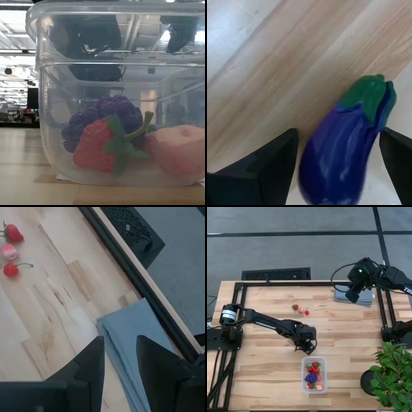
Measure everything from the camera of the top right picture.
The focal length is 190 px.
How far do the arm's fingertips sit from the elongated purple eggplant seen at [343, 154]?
The elongated purple eggplant seen at [343, 154] sits 20 millimeters from the gripper's fingertips.

